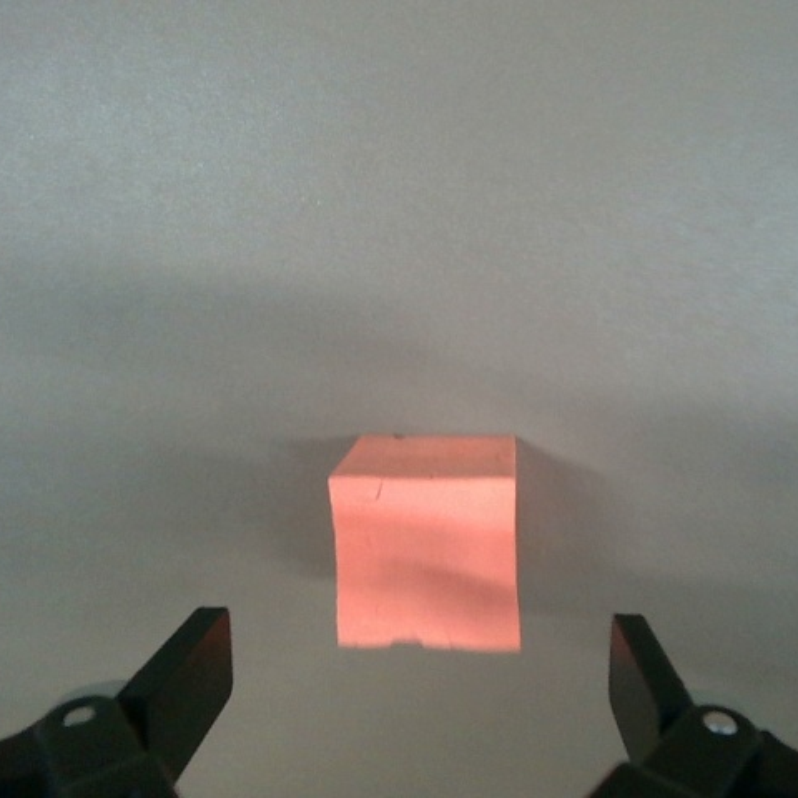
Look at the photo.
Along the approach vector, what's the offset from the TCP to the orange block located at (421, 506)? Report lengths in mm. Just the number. 43
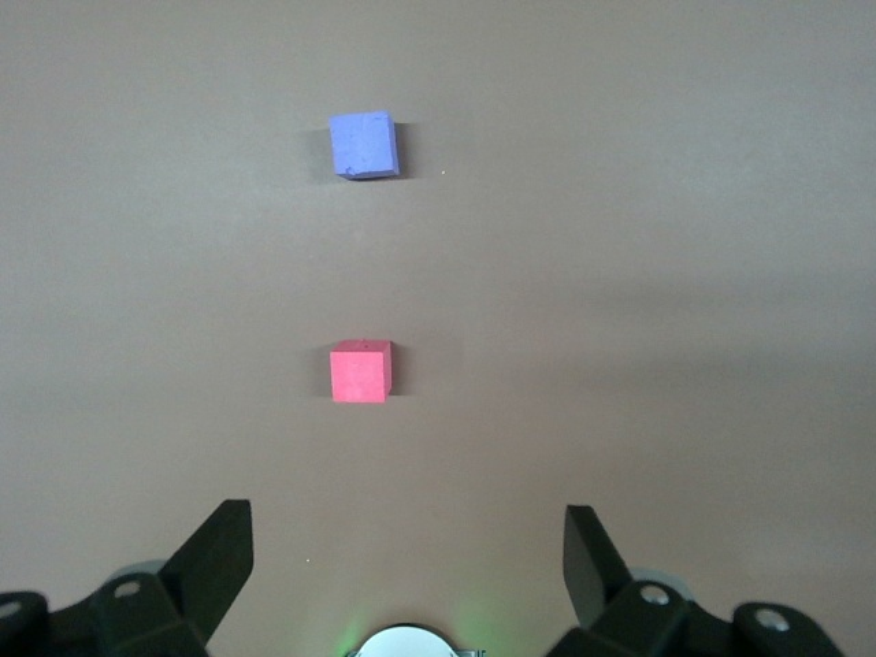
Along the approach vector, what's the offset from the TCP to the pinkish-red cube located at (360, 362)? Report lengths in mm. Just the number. 428
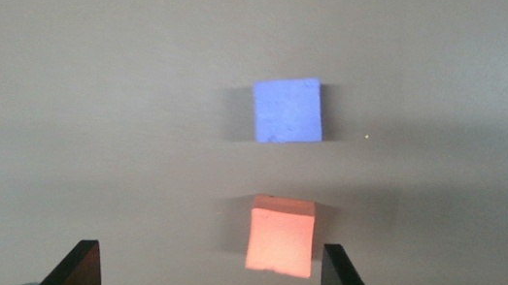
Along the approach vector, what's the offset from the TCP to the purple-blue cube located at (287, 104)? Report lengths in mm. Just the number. 197
